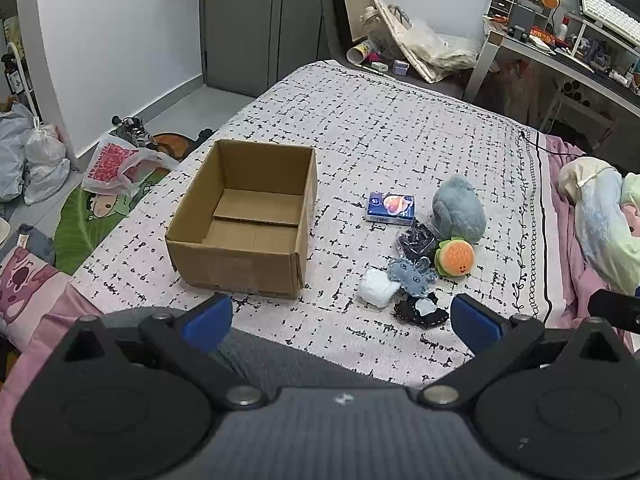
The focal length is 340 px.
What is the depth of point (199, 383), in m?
0.062
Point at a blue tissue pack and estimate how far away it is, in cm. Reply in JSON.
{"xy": [390, 207], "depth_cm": 51.3}
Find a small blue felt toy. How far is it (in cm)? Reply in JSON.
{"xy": [412, 274], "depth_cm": 41.8}
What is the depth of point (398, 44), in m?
0.996
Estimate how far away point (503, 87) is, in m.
1.089
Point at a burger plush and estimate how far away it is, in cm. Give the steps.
Location: (455, 257)
Opposite edges: (454, 239), (454, 279)
Size in the image = 279 − 239 = 40 px
Physical size ≈ 5.4 cm
Distance = focal length × physical size ÷ size in the image = 340 × 5.4 ÷ 40 = 45.9 cm
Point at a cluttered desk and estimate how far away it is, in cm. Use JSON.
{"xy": [609, 50], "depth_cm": 85.6}
